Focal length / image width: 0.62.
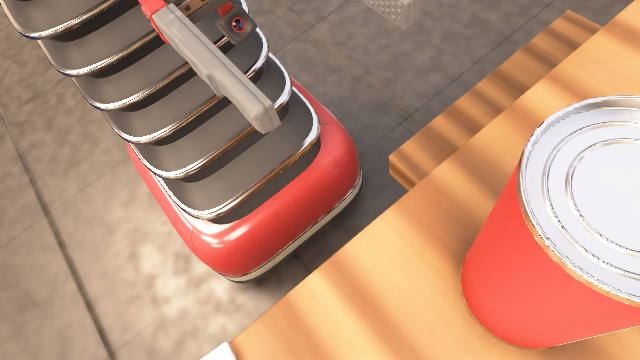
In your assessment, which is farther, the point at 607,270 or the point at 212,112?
the point at 212,112

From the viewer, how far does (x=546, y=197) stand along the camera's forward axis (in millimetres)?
111

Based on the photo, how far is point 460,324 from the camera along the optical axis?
20.6 cm

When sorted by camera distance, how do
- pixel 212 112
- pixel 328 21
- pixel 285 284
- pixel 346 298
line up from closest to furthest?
pixel 346 298 < pixel 212 112 < pixel 285 284 < pixel 328 21

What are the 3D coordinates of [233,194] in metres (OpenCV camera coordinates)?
(-0.173, 0.029, 0.802)

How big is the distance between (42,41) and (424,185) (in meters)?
0.72

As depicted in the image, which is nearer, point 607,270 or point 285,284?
point 607,270

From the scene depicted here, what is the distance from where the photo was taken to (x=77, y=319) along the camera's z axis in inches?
40.67

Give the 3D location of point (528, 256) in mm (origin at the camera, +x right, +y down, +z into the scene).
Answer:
(61, 22, 116)

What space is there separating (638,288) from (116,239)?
1.22 m

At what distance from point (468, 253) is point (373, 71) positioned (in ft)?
3.64

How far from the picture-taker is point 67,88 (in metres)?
1.44

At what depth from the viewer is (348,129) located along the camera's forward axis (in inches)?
45.64

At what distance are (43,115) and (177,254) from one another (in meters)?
0.79

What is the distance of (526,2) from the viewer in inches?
49.79

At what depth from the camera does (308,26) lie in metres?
1.38

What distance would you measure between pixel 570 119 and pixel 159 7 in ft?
0.68

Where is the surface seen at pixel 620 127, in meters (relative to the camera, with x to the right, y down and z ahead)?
(0.088, -0.015, 0.117)

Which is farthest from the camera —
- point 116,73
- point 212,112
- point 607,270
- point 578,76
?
point 212,112

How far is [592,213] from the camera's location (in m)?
0.11

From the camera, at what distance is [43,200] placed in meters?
1.23

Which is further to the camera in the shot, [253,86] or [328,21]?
[328,21]

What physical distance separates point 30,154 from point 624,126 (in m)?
1.60
